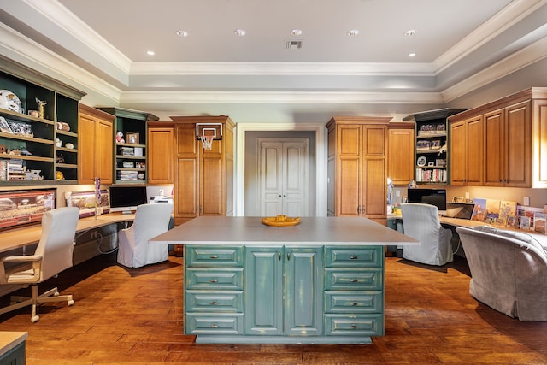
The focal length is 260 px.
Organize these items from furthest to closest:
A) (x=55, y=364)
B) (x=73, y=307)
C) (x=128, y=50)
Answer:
(x=128, y=50) > (x=73, y=307) > (x=55, y=364)

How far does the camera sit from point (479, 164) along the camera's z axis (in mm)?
3830

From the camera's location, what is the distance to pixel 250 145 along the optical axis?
6672 millimetres

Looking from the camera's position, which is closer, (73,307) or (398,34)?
(73,307)

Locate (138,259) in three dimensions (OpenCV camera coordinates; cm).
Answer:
(-208, 119, 409)

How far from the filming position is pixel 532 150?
9.95 feet

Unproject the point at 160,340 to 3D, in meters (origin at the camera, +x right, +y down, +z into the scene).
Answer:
(-0.99, 1.39, 2.32)

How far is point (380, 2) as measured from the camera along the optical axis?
305 centimetres

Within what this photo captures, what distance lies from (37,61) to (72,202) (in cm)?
193

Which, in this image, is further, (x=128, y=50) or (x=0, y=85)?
(x=128, y=50)

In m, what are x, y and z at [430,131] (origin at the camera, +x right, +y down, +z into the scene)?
(2.83, -0.93, 4.78)

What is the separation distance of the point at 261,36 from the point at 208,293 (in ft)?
11.1

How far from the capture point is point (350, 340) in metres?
2.22

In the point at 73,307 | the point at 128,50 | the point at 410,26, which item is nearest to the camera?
the point at 73,307

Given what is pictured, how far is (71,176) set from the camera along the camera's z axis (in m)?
3.76

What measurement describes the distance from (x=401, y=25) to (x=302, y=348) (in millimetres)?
3949

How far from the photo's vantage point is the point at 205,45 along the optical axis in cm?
402

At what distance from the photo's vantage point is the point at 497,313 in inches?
110

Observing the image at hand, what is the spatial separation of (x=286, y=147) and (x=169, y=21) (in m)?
3.81

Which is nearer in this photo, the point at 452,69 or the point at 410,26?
the point at 410,26

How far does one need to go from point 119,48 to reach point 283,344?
15.3ft

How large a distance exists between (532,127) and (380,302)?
277cm

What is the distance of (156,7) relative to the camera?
3.14 metres
